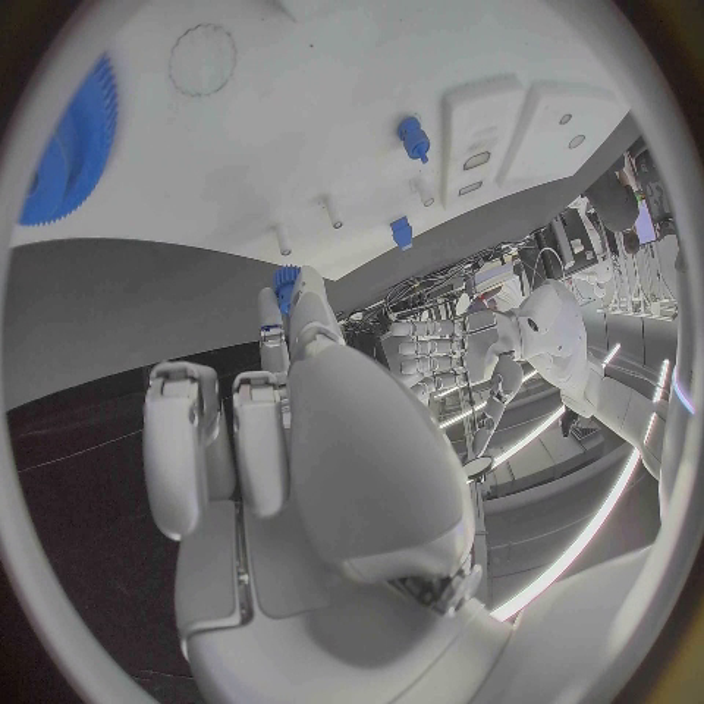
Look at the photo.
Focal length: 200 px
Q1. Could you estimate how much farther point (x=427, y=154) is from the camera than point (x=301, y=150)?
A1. Around 2.4 cm, I think.

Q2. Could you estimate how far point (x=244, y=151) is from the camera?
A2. 6.5 cm or so.

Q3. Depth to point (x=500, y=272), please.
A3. I'd estimate 64.7 cm.

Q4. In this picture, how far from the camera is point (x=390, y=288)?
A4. Roughly 51.9 cm from the viewpoint.

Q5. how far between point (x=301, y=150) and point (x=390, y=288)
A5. About 46.8 cm apart.

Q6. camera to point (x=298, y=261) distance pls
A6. 18.7 cm.

